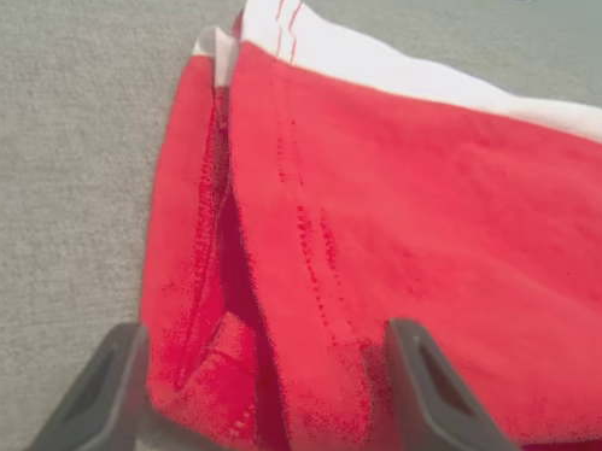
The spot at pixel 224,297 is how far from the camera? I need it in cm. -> I'd say 12.2 centimeters.
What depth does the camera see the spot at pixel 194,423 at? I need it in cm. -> About 9.9 centimeters from the camera.
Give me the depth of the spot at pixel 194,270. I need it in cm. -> Roughly 13.2 centimeters from the viewpoint.
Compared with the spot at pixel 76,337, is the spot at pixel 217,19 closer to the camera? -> no
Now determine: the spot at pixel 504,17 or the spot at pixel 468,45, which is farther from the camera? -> It would be the spot at pixel 504,17.
